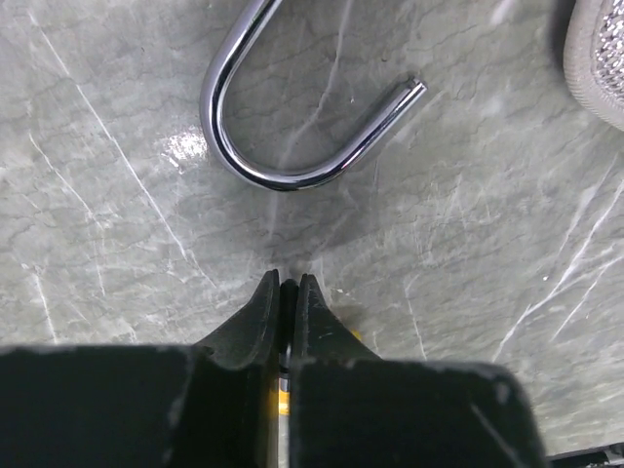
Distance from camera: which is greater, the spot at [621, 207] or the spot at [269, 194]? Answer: spot at [621, 207]
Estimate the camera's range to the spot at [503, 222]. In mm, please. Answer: 159
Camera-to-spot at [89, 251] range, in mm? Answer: 146
